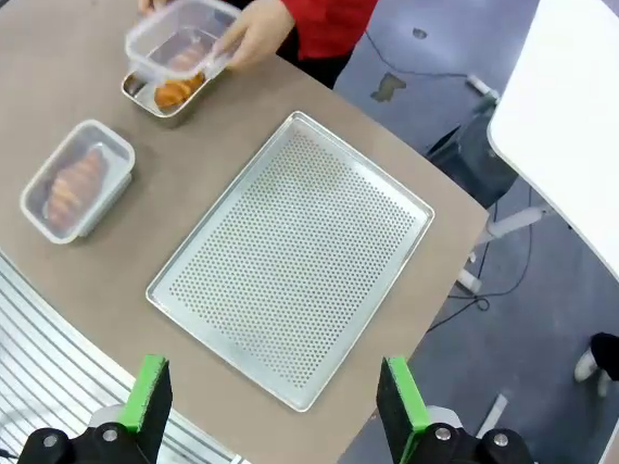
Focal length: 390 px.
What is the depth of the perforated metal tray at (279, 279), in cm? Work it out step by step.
Real span ~ 40.9 cm
Edges: (221, 357), (369, 160)
Span in the image = sqrt((369 - 221)**2 + (357 - 160)**2) = 246 px
Distance = focal length * real span / span in the image = 390 * 40.9 / 246 = 64.8 cm
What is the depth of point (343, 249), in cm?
62.9
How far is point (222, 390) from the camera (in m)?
0.572
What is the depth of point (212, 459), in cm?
67.3
